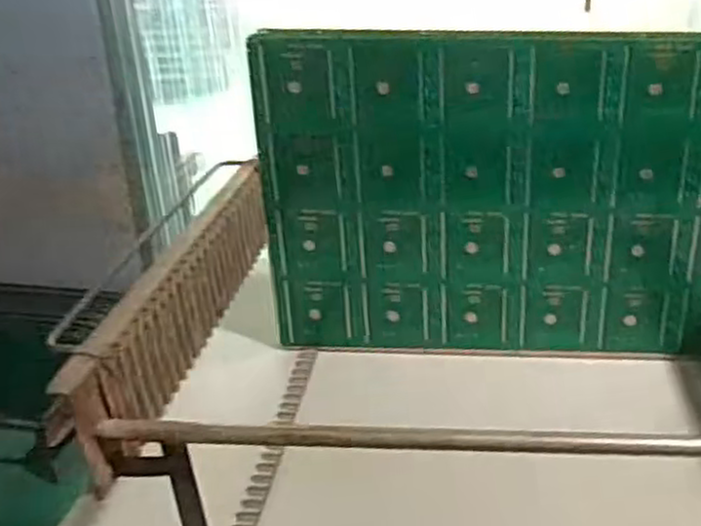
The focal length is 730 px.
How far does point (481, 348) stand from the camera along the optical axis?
2.637ft

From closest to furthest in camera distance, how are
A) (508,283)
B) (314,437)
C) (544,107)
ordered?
(314,437), (544,107), (508,283)

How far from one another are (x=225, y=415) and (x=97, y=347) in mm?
349

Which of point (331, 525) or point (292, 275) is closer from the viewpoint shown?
point (331, 525)

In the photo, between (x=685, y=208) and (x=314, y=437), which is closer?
(x=314, y=437)

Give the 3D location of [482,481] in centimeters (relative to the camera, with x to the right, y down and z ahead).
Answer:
(13.8, 22.2, 75.8)

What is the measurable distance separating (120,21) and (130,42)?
0.052m

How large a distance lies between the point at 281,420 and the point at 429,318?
0.604ft

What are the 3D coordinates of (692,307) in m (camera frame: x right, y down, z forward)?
(0.360, 0.047, 0.733)

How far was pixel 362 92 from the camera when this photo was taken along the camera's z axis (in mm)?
686

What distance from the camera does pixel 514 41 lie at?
0.633 m

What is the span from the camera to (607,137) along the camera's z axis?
0.661 meters

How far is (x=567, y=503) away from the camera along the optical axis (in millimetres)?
764

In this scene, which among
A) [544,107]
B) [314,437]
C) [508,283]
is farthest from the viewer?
[508,283]

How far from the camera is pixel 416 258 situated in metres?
0.755

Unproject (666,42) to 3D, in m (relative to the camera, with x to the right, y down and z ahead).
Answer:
(0.285, -0.198, 0.611)

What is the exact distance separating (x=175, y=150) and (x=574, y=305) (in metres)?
1.276

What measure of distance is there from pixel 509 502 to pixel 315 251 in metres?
0.326

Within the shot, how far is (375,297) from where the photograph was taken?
0.792 metres

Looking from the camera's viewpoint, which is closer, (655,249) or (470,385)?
(655,249)

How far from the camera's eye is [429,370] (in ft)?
2.606

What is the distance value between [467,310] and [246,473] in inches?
10.73

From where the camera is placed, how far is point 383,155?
708 millimetres
